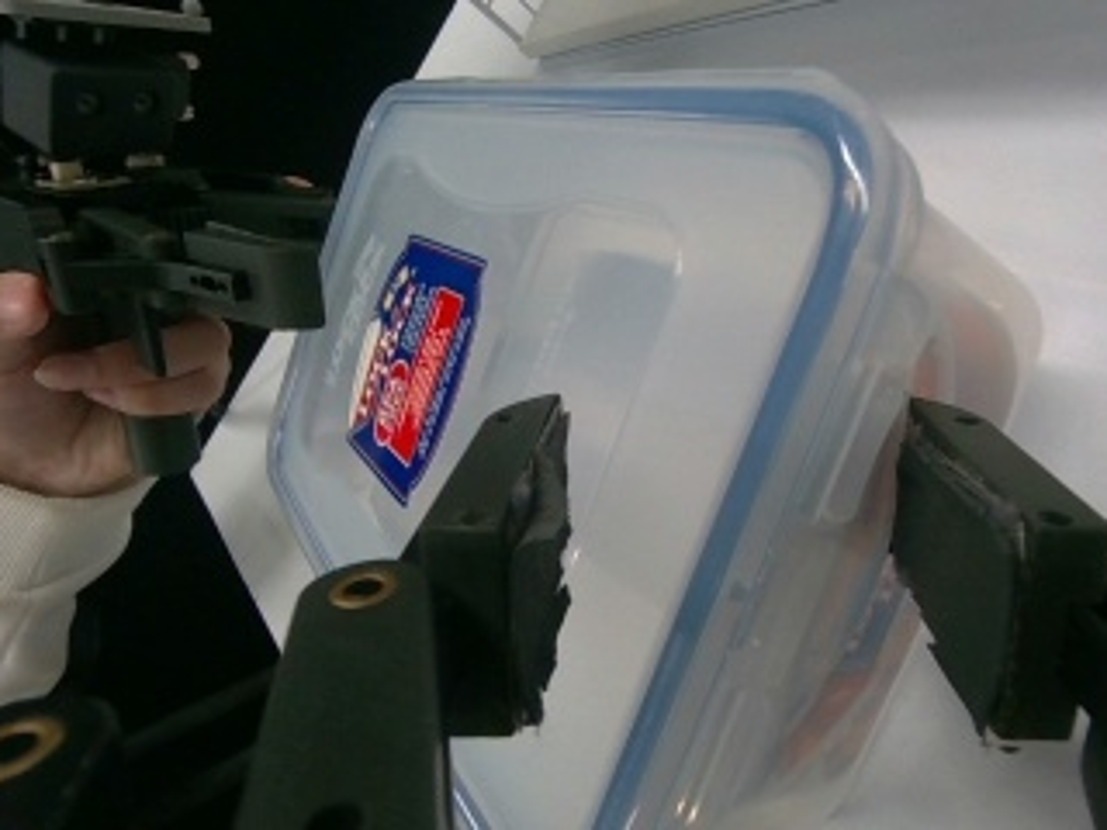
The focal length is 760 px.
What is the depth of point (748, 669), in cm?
9.0
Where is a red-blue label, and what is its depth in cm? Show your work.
Position in the image: (409, 371)
Edges: (383, 484), (443, 245)
Size in the image = √((443 − 383)² + (484 − 245)²) = 246 px
Real size ≈ 6.5 cm
Depth = focal length × real size / size in the image = 760 × 6.5 / 246 = 20.1 cm
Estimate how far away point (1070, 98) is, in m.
0.173
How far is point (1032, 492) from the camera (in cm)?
7.4
